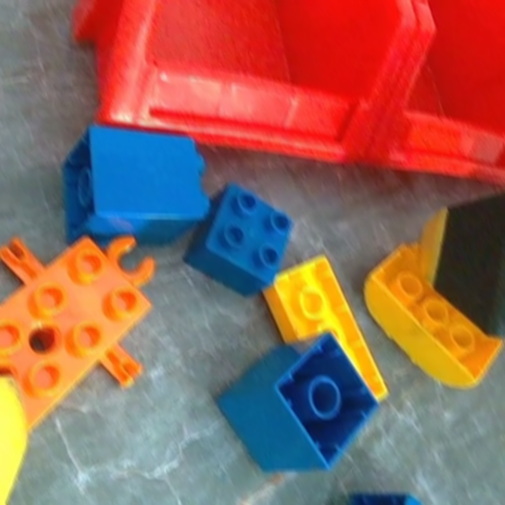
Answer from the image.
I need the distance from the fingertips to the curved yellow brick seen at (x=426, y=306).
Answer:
~187 millimetres.
